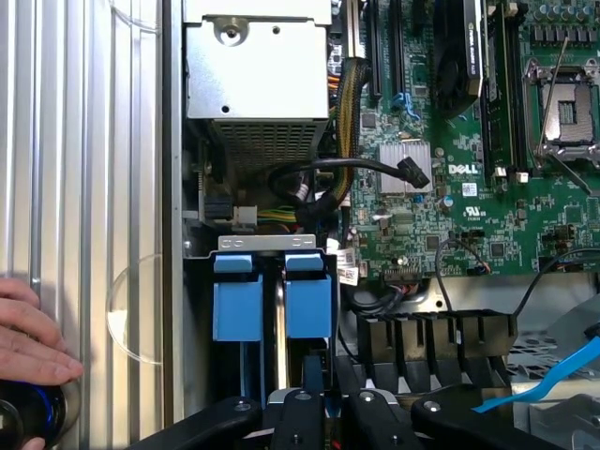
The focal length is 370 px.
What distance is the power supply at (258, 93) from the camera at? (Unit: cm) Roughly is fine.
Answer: That's 16 cm.
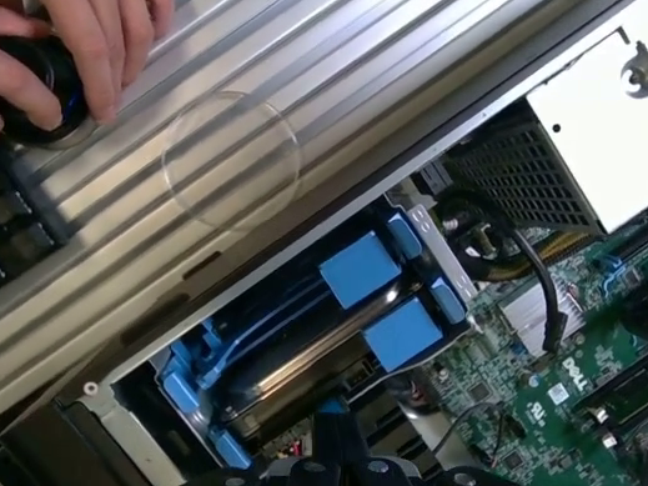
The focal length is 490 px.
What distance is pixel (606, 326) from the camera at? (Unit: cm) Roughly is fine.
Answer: That's 36 cm.
